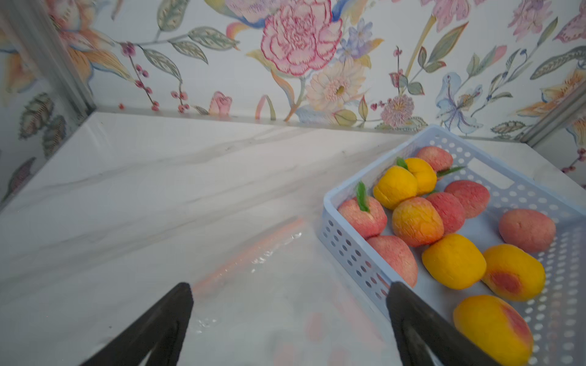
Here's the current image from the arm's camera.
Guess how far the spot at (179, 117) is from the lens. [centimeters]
~44 centimeters.
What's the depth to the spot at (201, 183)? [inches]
~13 inches.
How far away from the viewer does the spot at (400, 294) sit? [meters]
~0.09 meters.
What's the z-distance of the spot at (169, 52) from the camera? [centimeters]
~38 centimeters.
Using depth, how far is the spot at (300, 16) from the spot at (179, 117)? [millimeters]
~304 millimeters.
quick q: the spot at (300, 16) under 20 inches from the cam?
Yes.
